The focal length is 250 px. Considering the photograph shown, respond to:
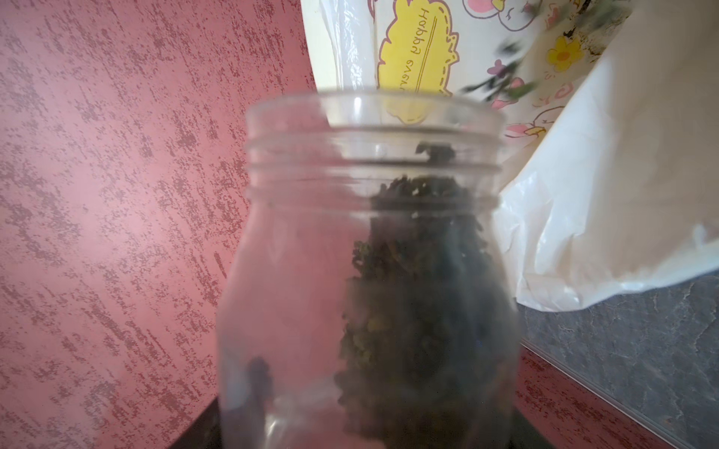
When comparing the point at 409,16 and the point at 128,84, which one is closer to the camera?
the point at 409,16

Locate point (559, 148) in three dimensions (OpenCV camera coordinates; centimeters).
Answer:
(9.4, -3.3, 11.8)

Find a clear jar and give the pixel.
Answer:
(370, 232)

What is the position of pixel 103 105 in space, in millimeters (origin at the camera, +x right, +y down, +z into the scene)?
(-320, -139, 318)

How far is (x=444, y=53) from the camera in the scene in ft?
0.721

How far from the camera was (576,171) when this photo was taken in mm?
113

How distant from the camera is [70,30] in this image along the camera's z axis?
0.957 feet

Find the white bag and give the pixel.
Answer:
(584, 202)

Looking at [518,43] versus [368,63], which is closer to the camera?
[368,63]

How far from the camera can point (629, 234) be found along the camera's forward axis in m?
0.085

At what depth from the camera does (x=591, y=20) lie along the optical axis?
0.750ft

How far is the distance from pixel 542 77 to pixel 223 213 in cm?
44.8

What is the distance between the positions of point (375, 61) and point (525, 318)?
0.532m

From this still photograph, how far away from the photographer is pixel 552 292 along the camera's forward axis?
106 millimetres

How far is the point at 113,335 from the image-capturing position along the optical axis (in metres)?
0.383

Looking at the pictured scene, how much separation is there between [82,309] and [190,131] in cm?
28.1

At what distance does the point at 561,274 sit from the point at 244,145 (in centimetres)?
42.4

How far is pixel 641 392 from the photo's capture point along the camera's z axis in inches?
14.46

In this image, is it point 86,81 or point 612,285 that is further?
point 86,81
